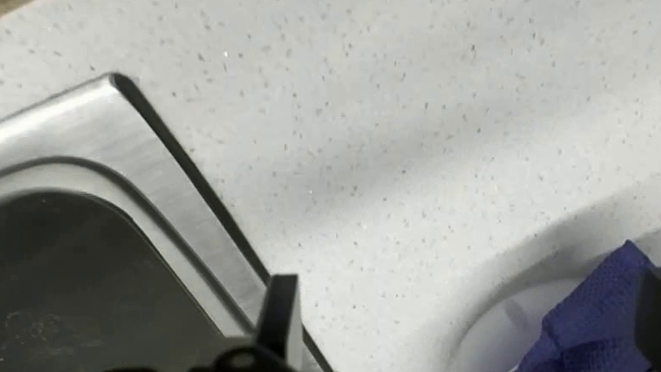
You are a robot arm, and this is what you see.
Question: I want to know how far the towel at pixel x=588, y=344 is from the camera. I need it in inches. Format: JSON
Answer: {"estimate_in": 14.6}

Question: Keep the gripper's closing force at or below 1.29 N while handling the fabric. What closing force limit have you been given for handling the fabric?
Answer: 1.29 N

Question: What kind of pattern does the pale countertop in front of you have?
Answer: Small grey and brown speckles

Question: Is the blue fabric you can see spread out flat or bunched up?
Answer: It is bunched up, with visible folds.

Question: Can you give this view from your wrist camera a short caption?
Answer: Countertop with metal-rimmed fixture and blue cloth

